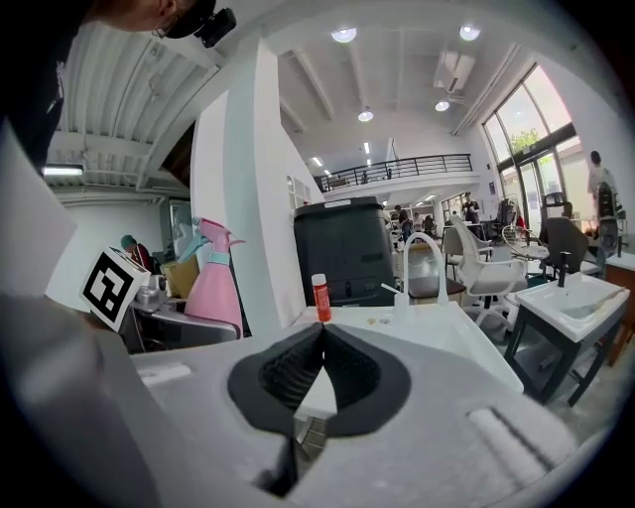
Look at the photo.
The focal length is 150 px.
Estimate the camera's range to the point at (304, 385). Roughly is fine.
Answer: 79 mm
Estimate the camera's range to the point at (233, 343). Roughly is fine.
Answer: 69 mm
Estimate the camera's range to the point at (326, 301). Roughly is fine.
Answer: 630 mm
Estimate the camera's range to the point at (287, 261). Roughly is fine.
Answer: 684 mm
Estimate the camera's range to the point at (281, 203). Roughly is fine.
Answer: 679 mm
